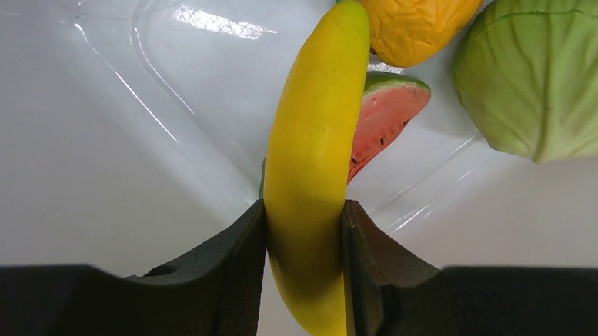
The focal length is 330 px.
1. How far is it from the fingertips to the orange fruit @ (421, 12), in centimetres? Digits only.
10.7
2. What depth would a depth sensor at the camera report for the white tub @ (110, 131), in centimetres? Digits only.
20.7
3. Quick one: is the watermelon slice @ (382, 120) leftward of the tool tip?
no
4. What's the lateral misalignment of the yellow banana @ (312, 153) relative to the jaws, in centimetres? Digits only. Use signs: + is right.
0.4
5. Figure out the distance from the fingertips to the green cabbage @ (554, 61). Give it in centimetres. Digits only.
13.1
